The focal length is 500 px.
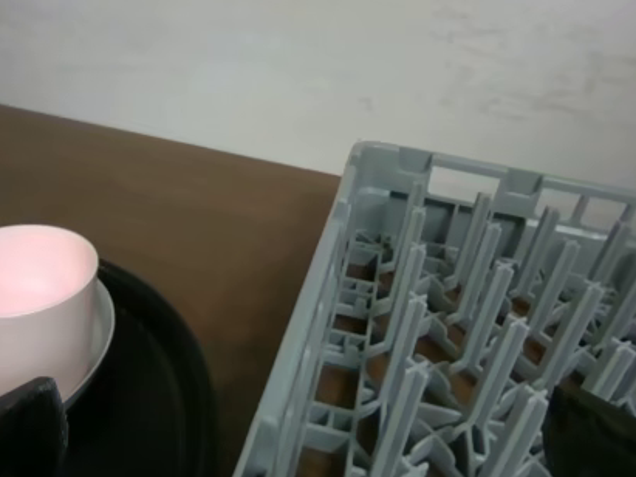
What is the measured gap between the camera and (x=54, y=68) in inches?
25.48

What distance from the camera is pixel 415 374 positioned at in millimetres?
220

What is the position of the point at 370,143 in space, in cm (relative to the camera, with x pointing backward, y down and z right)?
(-45.0, -8.6, 4.7)

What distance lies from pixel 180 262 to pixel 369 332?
0.578ft

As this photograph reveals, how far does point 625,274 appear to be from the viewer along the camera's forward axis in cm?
44.3

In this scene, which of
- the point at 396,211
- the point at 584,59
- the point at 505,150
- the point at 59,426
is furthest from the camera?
the point at 505,150

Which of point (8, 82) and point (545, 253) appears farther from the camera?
point (8, 82)

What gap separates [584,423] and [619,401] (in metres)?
0.303

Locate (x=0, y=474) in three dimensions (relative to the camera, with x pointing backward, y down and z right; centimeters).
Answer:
(-7.6, 3.6, -4.9)

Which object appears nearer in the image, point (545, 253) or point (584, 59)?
point (545, 253)

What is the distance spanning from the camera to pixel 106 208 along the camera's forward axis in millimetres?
490

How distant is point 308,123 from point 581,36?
306mm

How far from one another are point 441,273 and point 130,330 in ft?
0.871

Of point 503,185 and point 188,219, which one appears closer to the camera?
point 503,185

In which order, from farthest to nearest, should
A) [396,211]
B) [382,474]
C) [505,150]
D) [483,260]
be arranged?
[505,150] → [396,211] → [483,260] → [382,474]

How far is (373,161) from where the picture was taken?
1.472ft

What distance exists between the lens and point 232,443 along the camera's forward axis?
0.285m

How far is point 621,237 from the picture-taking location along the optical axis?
0.434m

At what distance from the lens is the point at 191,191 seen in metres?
0.545

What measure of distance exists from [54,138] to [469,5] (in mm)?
514

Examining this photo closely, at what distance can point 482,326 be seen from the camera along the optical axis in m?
0.336

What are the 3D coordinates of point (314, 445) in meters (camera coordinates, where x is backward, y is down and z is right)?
(-0.286, 0.116, -0.002)

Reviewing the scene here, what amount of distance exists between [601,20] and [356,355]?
0.426m
